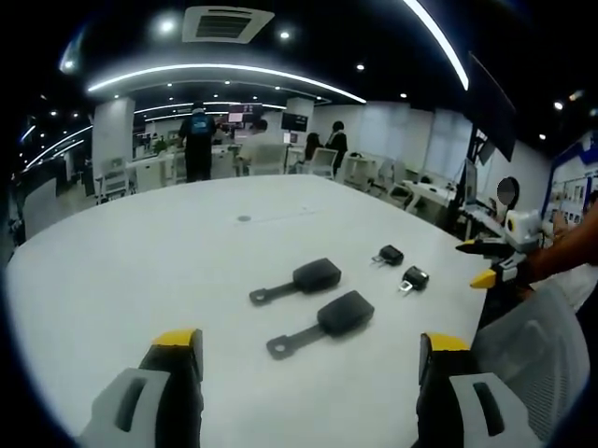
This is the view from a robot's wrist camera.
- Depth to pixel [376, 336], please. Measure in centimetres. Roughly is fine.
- Roughly 25 centimetres.
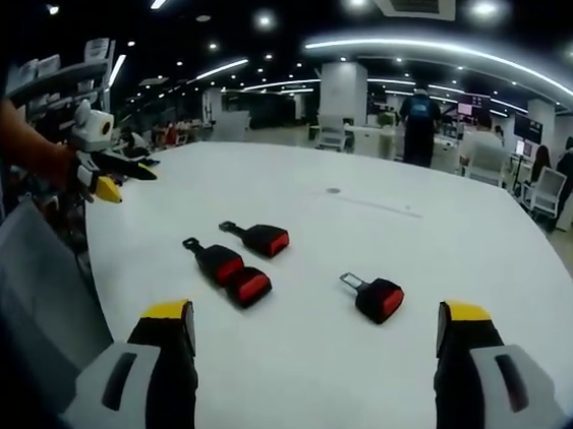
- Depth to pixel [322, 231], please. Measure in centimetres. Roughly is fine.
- Roughly 42 centimetres.
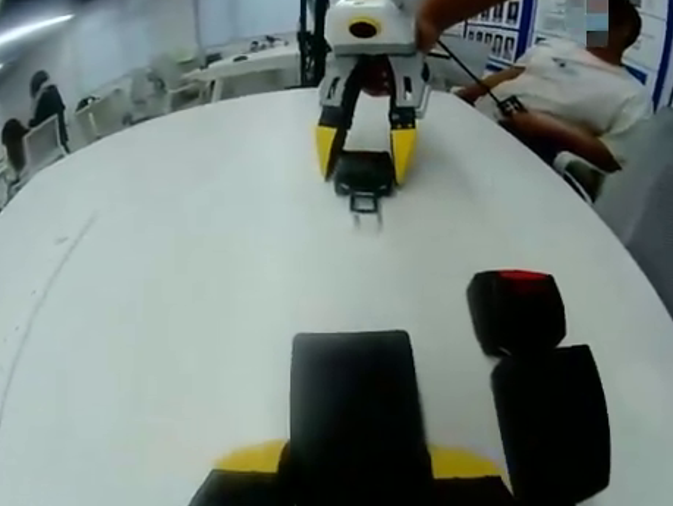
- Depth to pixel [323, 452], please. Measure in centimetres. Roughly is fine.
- Roughly 9 centimetres.
